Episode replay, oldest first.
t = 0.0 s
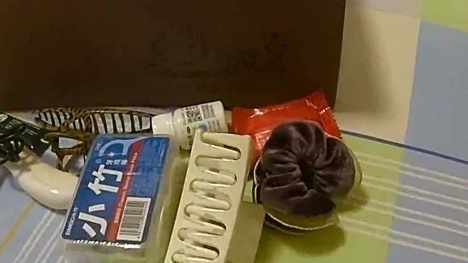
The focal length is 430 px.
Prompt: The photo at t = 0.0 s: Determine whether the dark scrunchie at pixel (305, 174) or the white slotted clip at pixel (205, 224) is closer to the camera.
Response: the white slotted clip

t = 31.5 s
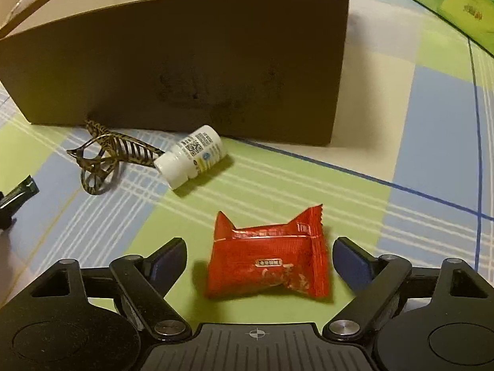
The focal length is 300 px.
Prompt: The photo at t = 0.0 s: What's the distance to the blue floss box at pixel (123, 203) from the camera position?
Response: 225 mm

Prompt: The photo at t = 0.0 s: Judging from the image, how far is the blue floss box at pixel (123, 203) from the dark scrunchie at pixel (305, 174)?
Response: 99 mm

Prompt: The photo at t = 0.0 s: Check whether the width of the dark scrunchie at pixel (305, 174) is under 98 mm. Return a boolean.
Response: true

